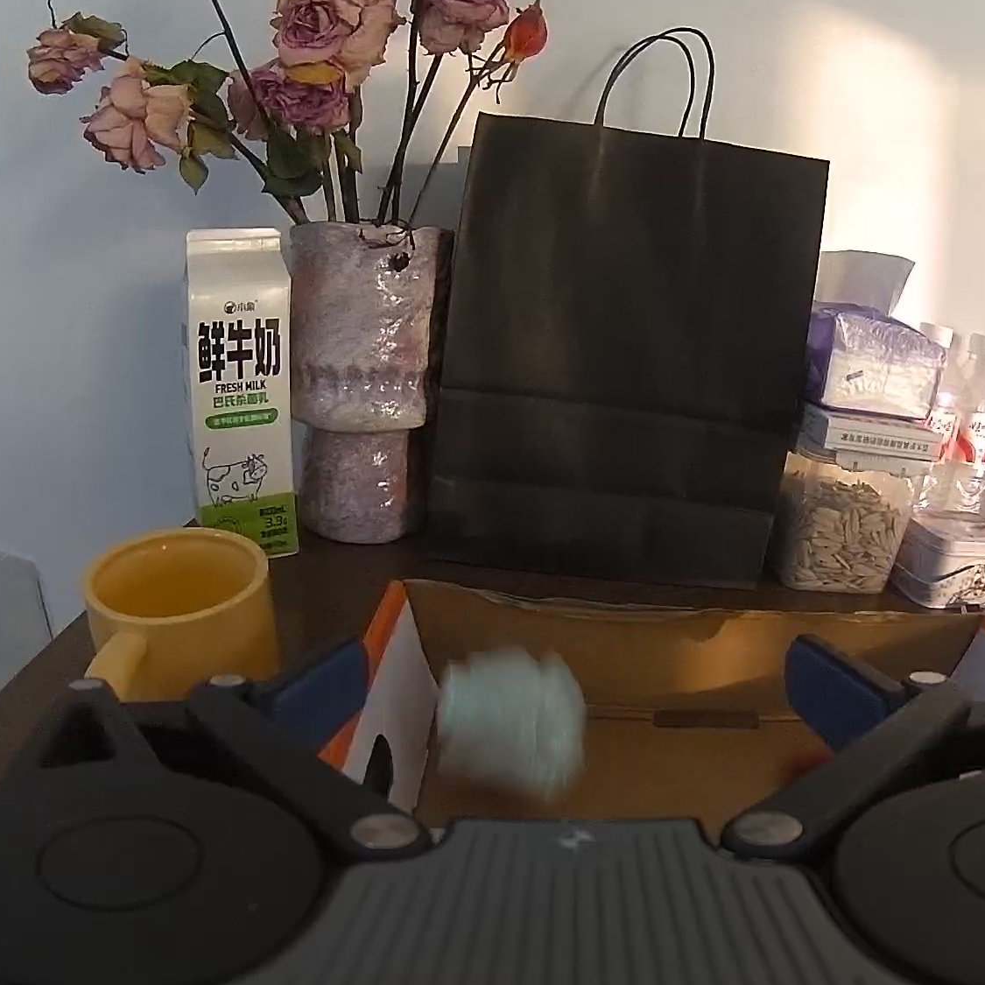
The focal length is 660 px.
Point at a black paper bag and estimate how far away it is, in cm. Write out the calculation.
Location: (633, 280)
Endpoints: (453, 281), (807, 322)
Size in pixels = √((807 − 453)² + (322 − 281)²) = 356 px
Real size ≈ 24.6 cm
Depth = focal length × real size ÷ size in pixels = 660 × 24.6 ÷ 356 = 45.6 cm
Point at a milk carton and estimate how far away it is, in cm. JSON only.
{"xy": [239, 284], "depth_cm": 36.9}
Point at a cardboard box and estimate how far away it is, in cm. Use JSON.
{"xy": [696, 730], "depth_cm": 31.7}
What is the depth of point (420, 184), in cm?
47.2
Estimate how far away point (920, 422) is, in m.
0.438
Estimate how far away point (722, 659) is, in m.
0.313
